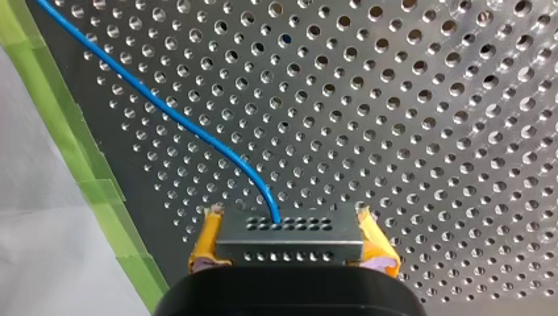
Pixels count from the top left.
Ranking the connector at pixel 290,228 and pixel 278,286 by distance from the camera, which comes out farther? Answer: connector at pixel 290,228
Looking at this photo, what's the depth of pixel 157,127? Measure in millimetres. Answer: 322
How far does the camera sit from pixel 244,275? Measure in millimetres. Answer: 87
